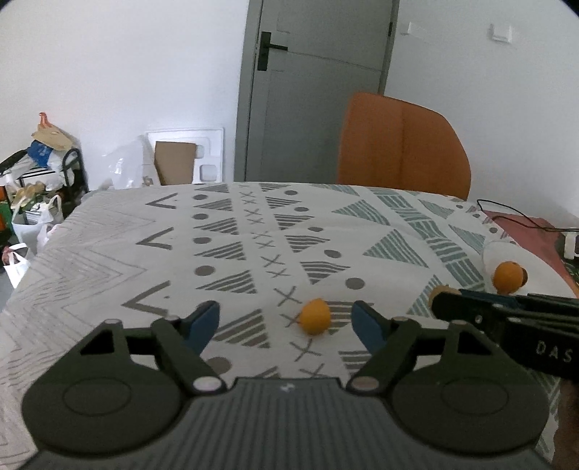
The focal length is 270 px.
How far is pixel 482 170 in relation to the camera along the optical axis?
0.857 metres

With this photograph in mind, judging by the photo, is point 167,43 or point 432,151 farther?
point 167,43

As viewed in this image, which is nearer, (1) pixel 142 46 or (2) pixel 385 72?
(1) pixel 142 46

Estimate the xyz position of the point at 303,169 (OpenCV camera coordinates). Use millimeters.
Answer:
(100, -461, 1673)

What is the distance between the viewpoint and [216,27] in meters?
1.055

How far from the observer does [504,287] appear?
0.774 ft

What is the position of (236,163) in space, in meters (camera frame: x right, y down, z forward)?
(-0.304, -0.469, 1.548)

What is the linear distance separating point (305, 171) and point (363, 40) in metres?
0.939

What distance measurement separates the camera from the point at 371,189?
0.430 m

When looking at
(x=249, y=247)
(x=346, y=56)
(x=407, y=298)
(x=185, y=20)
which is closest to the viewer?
(x=407, y=298)

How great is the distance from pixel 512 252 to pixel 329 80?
4.750 ft

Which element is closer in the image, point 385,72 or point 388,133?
point 388,133

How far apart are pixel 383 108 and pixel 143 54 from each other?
4.251ft

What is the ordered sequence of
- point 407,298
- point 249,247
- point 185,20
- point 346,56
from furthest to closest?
point 346,56, point 185,20, point 249,247, point 407,298

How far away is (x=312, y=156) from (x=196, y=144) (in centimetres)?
71.1

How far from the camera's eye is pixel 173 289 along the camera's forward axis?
0.208 m

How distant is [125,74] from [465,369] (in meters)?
1.685

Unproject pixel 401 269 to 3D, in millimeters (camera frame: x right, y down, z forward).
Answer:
(118, 29, 262)

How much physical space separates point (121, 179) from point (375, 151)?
4.139ft

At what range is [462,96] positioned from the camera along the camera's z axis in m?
0.878

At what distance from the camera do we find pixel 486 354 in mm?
65

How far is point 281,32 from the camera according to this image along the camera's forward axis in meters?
1.136

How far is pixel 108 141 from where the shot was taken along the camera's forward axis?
4.138ft
